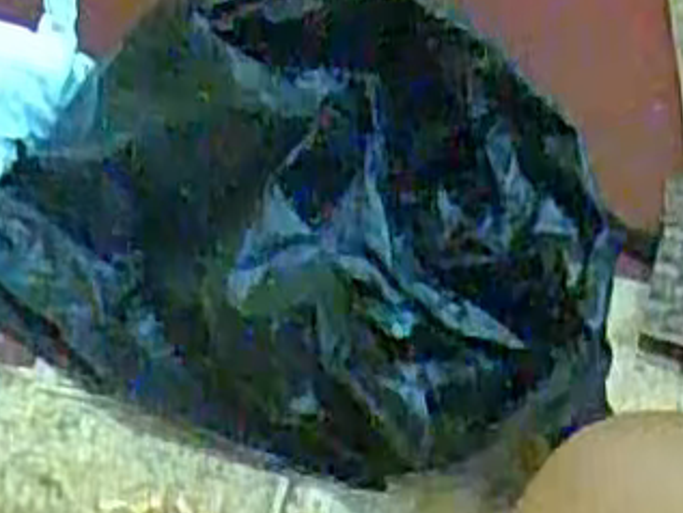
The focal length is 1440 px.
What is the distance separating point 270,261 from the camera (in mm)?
648

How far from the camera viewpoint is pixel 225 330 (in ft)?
2.249

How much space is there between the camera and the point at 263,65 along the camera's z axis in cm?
73.2

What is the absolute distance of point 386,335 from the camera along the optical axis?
68.2 centimetres

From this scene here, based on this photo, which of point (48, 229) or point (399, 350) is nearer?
point (399, 350)

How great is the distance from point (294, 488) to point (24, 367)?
0.151 meters

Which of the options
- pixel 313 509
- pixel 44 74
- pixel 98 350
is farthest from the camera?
pixel 44 74

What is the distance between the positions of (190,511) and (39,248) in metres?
0.193

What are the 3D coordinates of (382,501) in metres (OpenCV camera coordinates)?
(0.018, 0.110, 0.659)

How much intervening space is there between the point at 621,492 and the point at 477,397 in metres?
0.236

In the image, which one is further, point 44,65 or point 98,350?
point 44,65

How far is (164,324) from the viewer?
69.7 cm

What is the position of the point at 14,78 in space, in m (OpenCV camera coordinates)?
(-0.191, -0.103, 0.825)

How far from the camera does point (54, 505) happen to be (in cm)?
61.9

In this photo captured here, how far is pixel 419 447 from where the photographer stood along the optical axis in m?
0.671

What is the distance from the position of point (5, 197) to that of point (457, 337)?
0.269m

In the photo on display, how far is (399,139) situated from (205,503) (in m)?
0.232

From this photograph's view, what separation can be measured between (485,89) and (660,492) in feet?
1.088

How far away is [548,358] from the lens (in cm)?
69.4

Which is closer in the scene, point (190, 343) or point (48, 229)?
point (190, 343)

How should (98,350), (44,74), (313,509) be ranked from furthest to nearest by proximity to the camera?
(44,74) → (98,350) → (313,509)

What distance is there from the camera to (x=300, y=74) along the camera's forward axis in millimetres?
756

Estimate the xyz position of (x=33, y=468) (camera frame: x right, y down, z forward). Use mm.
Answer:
(-137, 95, 639)
